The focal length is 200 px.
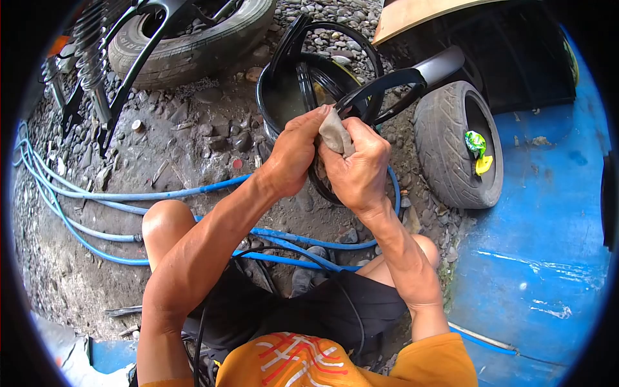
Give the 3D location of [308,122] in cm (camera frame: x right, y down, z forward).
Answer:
(-0.7, -9.4, 22.4)

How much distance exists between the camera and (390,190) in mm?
748

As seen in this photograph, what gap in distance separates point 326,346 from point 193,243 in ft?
0.910

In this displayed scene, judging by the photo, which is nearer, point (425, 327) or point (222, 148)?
point (425, 327)

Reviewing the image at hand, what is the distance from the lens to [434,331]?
21.4cm

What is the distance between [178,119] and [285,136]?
0.472 metres

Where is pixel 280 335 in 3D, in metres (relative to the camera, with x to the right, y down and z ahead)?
(-0.057, 0.224, 0.272)

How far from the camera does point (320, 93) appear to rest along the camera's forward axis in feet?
1.495

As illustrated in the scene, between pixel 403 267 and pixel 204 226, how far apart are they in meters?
0.270

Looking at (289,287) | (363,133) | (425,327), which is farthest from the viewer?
(289,287)

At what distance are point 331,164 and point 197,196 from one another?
1.390ft

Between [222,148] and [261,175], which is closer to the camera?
[261,175]

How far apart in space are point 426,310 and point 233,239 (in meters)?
0.315

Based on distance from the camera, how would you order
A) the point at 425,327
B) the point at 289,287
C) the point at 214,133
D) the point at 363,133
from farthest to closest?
1. the point at 289,287
2. the point at 214,133
3. the point at 425,327
4. the point at 363,133

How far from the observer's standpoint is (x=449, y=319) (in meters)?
0.796

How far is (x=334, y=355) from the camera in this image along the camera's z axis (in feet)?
0.844

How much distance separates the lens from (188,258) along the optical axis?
7.10 inches

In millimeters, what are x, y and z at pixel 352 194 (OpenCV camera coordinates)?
(42, -8, 218)

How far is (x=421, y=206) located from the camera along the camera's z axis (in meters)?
0.817

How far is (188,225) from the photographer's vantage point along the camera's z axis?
0.746ft

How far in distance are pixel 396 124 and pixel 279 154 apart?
28.91 inches

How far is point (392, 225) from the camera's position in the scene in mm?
242
